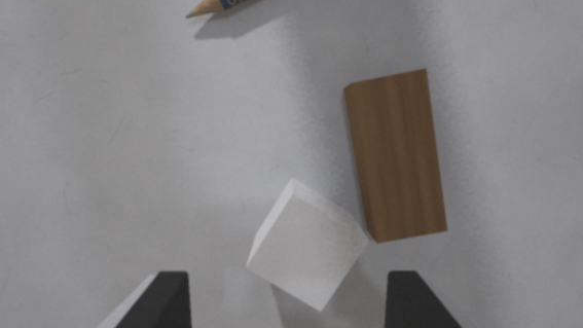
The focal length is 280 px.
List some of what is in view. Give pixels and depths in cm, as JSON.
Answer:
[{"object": "block", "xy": [396, 155], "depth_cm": 11.6}, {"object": "cube", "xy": [306, 245], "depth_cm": 10.3}]

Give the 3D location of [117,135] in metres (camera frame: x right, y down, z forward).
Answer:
(-0.081, -0.014, 0.130)

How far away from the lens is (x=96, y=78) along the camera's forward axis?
12.6 centimetres

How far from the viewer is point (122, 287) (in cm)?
14.0

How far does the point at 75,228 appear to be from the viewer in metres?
0.14

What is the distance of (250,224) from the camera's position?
0.445ft

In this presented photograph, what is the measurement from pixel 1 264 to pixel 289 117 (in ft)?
0.52

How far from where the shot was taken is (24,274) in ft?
0.46

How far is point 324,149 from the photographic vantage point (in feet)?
0.43

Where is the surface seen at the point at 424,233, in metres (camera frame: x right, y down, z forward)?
(0.056, 0.029, 0.120)

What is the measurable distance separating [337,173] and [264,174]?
1.36 inches

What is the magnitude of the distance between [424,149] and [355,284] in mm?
73

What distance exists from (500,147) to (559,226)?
49mm

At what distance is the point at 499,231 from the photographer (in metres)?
0.14

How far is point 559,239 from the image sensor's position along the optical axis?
0.450 feet
